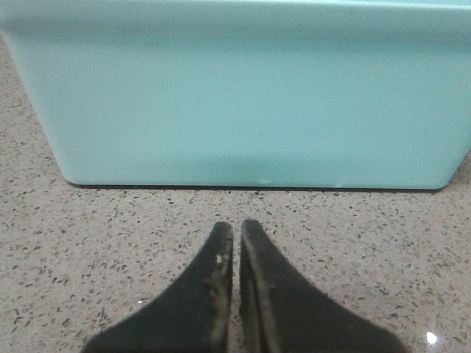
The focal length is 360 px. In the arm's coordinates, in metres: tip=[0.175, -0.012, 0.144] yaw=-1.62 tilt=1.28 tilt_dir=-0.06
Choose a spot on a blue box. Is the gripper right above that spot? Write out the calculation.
Blue box: pixel (250, 95)
Going straight down, the gripper lands at: (223, 334)
Error right in the image ≈ 0.005 m
Error up in the image ≈ 0.079 m
Image right, in the arm's axes = (cos(yaw), sin(yaw)) = (cos(-1.62), sin(-1.62)) = (-0.049, -0.999)
Image up, in the arm's axes = (-sin(yaw), cos(yaw)) = (0.999, -0.049)
Move = error right · image right + error up · image up = 0.005 · (-0.049, -0.999) + 0.079 · (0.999, -0.049) = (0.079, -0.009) m
New position = tip + move = (0.175, -0.012) + (0.079, -0.009) = (0.254, -0.021) m
Distance to move = √(0.079² + (-0.009)²) = 0.080 m
Lined up (within 0.02 m)? 0.080 ≥ 0.02, so no
